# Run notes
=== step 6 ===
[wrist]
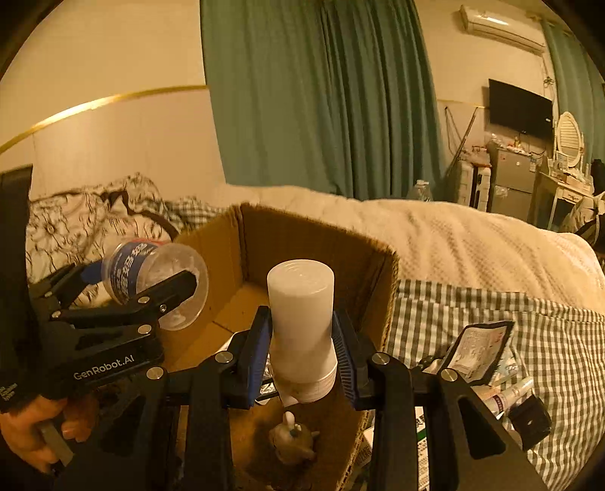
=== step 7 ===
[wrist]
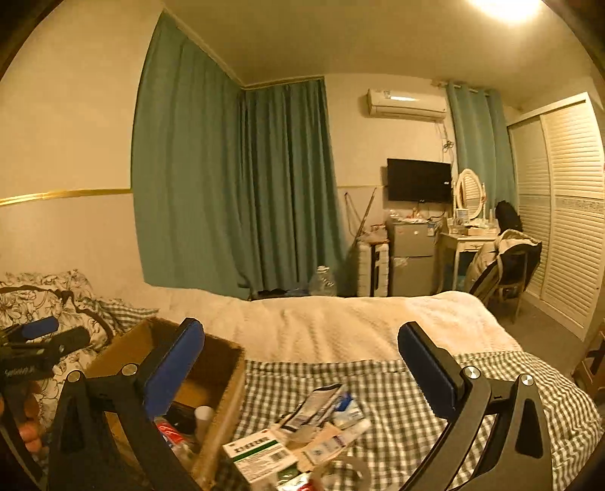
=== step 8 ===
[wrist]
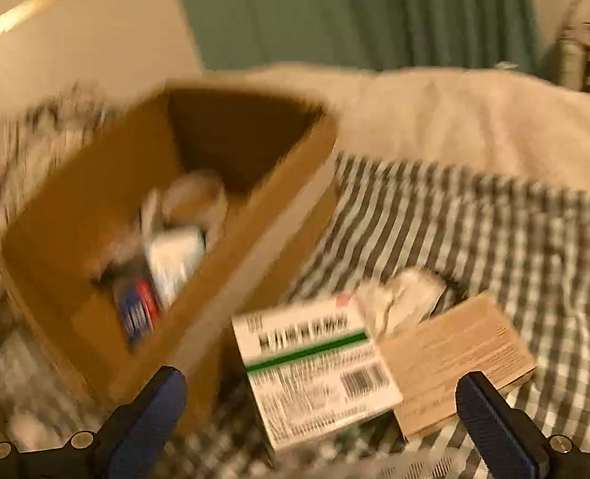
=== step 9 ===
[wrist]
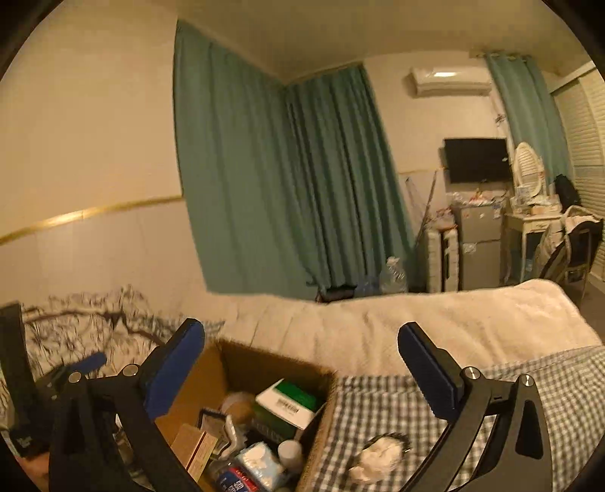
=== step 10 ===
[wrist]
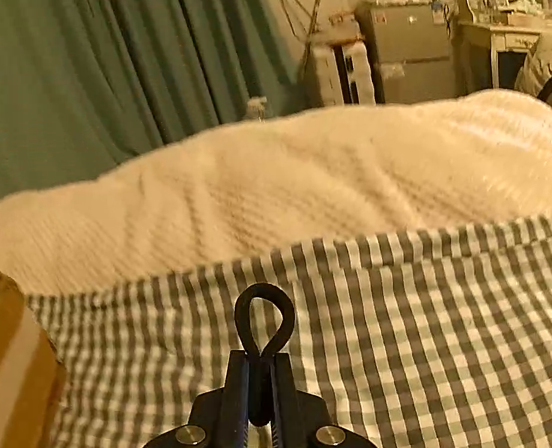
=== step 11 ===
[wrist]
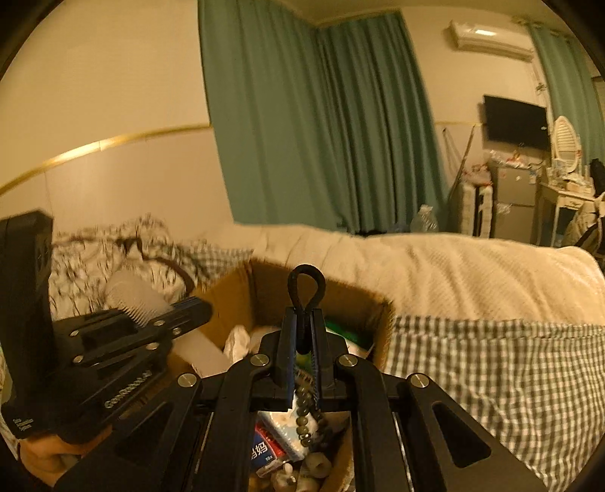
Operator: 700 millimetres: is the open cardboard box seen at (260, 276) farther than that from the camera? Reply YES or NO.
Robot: NO
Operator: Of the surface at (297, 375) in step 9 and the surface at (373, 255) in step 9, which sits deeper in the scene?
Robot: the surface at (373, 255) in step 9
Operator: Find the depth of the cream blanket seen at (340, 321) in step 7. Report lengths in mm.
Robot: 592 millimetres
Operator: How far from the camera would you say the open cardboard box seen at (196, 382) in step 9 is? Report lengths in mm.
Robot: 325 millimetres
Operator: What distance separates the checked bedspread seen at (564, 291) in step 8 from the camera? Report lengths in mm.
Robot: 204 millimetres
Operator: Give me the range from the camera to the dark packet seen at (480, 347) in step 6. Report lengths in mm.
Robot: 207 millimetres
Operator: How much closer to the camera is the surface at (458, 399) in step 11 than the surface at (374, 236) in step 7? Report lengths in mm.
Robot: 1786 millimetres
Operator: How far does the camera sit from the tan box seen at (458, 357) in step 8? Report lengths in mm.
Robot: 189 millimetres
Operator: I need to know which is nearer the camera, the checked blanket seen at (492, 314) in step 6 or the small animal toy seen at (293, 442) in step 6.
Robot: the small animal toy
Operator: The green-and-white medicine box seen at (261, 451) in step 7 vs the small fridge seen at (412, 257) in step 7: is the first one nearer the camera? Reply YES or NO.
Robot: YES
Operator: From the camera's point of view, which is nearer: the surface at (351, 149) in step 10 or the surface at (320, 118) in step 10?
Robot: the surface at (351, 149) in step 10
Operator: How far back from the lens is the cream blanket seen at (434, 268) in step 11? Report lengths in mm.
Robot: 441 millimetres
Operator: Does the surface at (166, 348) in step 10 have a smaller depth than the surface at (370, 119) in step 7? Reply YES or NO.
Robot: YES
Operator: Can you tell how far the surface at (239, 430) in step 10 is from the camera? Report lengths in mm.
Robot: 79 millimetres
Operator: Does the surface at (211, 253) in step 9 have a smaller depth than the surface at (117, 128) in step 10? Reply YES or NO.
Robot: YES
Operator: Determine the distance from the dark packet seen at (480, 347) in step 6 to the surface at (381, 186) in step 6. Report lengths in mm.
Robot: 2237 millimetres
